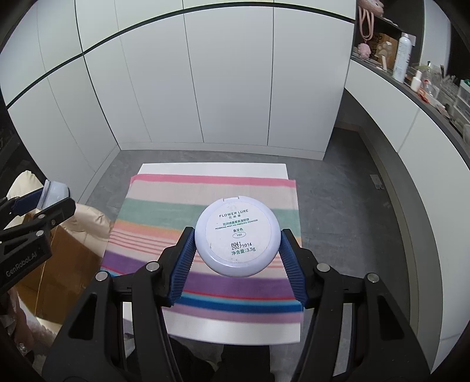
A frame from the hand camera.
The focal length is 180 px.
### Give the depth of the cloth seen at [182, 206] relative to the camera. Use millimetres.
518 millimetres

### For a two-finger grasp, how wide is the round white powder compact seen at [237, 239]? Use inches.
2.1 inches

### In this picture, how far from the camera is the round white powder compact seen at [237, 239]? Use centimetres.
10.5 centimetres

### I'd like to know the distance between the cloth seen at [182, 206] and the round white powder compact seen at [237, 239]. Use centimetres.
44.3 centimetres

